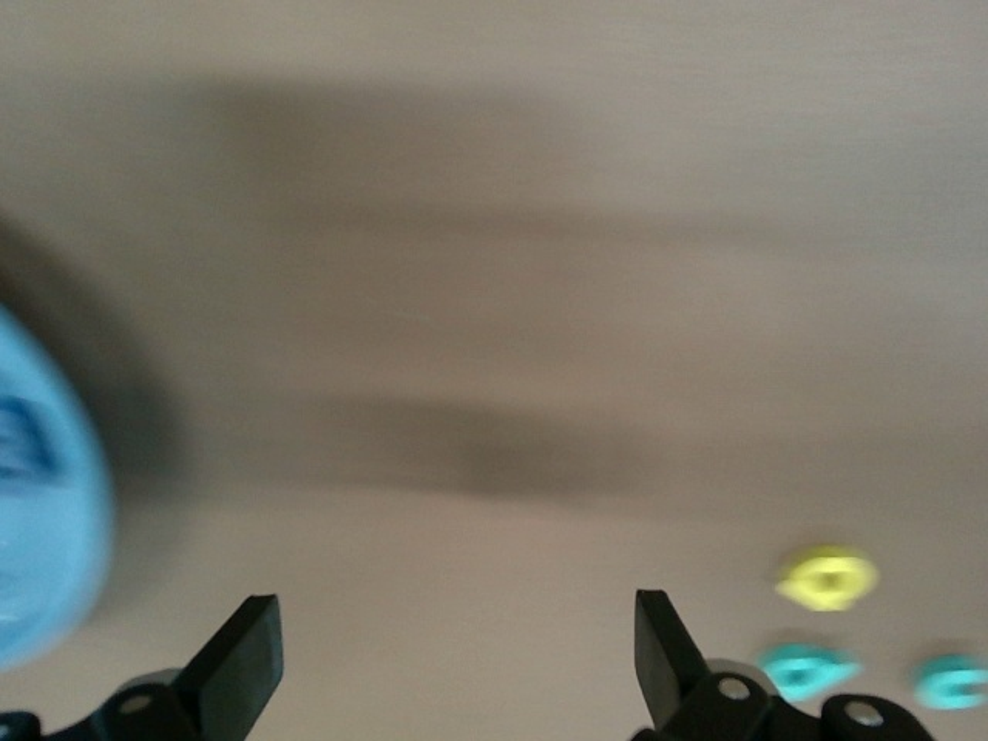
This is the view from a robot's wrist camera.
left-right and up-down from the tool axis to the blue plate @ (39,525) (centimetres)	16.2 left, 0.2 up
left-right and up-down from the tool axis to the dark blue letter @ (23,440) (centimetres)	15.3 left, 3.7 up
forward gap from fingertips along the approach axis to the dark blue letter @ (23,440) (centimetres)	4.3
